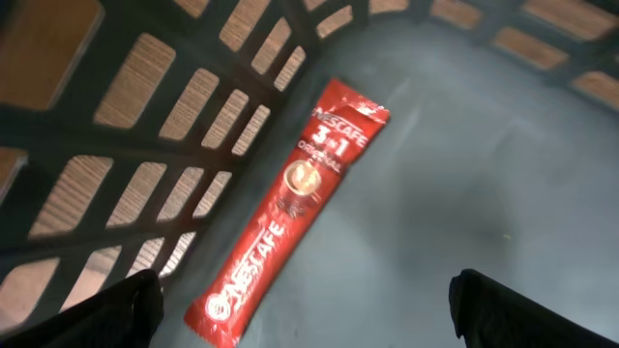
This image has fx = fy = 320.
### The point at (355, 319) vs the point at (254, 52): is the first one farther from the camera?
Yes.

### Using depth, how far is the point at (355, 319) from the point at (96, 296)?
The distance separating the point at (355, 319) and the point at (96, 296) is roughly 126 mm.

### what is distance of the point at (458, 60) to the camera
The point at (458, 60) sits 144 mm from the camera.

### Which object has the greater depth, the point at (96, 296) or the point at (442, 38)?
Looking at the point at (96, 296) and the point at (442, 38), the one further back is the point at (442, 38).

